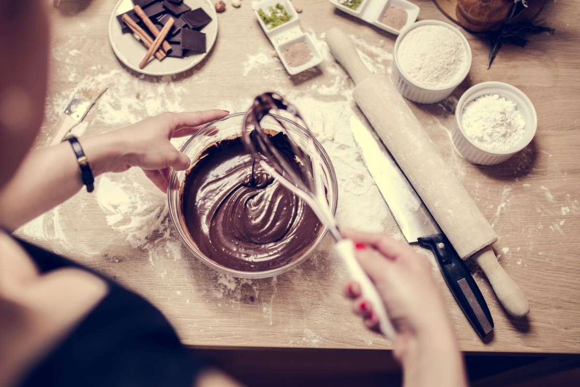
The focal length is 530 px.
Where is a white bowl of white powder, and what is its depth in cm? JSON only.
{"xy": [493, 123], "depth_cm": 61.3}
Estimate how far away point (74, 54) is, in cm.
69.2
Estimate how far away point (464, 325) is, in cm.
59.2
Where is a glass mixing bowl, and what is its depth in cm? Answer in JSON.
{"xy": [234, 131], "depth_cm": 64.4}
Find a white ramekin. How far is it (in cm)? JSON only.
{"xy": [476, 150], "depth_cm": 61.7}
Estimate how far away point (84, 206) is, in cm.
63.5
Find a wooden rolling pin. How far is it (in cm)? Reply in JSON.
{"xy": [428, 171], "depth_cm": 60.0}
